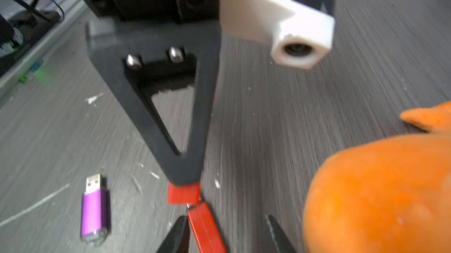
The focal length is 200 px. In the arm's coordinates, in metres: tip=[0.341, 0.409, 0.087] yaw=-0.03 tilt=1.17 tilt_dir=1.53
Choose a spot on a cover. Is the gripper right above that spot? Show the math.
Cover: at (183, 193)
Going straight down, the gripper lands at: (229, 248)
Offset right in the picture ~ -0.025 m
Offset up in the picture ~ 0.014 m
Picture right, in the arm's axes = (cos(yaw), sin(yaw)) = (cos(-0.03), sin(-0.03)) = (1.000, -0.030)
Picture up, in the arm's axes = (-sin(yaw), cos(yaw)) = (0.030, 1.000)
Move = offset right * picture right + offset up * picture up = -0.025 * (1.000, -0.030) + 0.014 * (0.030, 1.000) = (-0.025, 0.015) m
New position = tip + move = (0.341, 0.409) + (-0.025, 0.015) = (0.316, 0.424) m
Distance to move = sqrt((-0.025)**2 + 0.015**2) = 0.029 m
Lined up (within 0.02 m)? 0.029 >= 0.02, so no
